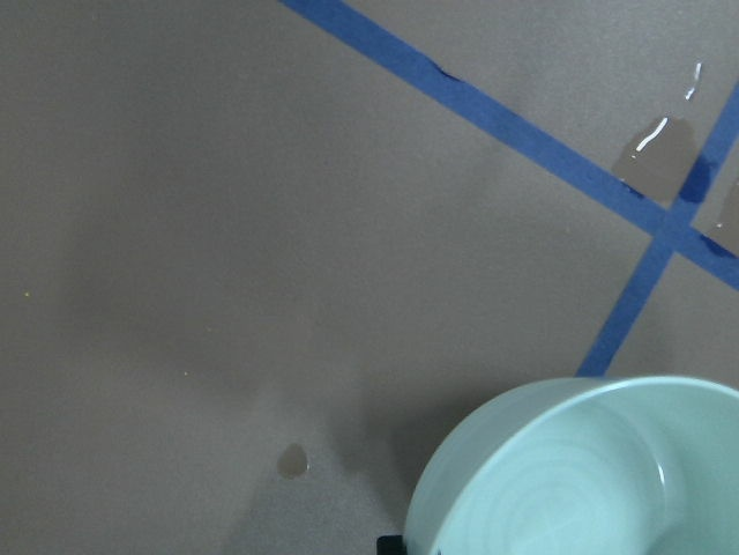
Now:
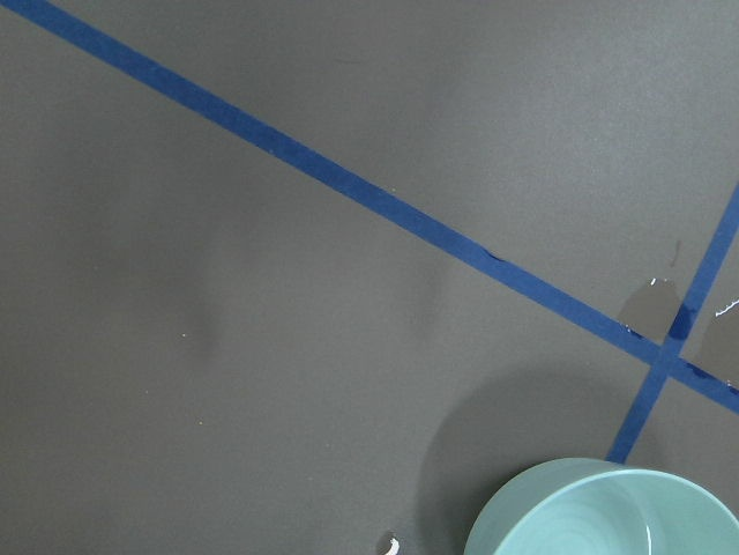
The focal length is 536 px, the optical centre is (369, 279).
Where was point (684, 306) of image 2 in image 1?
[702, 158]
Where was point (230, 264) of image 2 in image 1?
[60, 66]
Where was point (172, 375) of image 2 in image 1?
out of view
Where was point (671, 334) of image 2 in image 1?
[682, 195]
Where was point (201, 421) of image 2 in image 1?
[29, 291]
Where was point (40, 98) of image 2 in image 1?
out of view
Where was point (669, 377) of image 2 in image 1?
[675, 252]
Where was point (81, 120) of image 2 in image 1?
out of view
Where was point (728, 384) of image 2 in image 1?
out of view
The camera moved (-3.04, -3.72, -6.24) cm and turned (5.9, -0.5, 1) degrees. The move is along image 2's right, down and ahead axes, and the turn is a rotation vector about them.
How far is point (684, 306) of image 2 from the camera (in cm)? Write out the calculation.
In image 1: (702, 158)
Lens distortion: small
Corrected for the turn = (702, 158) rotated by (-5.9, 0.5, -1) degrees = (701, 209)
Shift in y = 209 - 306 = -97 px
Pixels from centre = 209 - 279 = -70 px
Depth = (focal length * move down - pixels from centre * move ahead) / shift = (536 * (-3.72) - (-70) * (-6.24)) / (-97) = (-1993.92 - 436.8) / (-97) = -2430.72 / (-97) = 25.1 cm
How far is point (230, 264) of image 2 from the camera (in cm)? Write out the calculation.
In image 1: (60, 66)
Lens distortion: small
Corrected for the turn = (60, 66) rotated by (-5.9, 0.5, -1) degrees = (73, 134)
Shift in x = 73 - 230 = -157 px
Pixels from centre = 73 - 369 = -296 px
Depth = (focal length * move right - pixels from centre * move ahead) / shift = (536 * (-3.04) - (-296) * (-6.24)) / (-157) = (-1629.44 - 1847.04) / (-157) = -3476.48 / (-157) = 22.1 cm
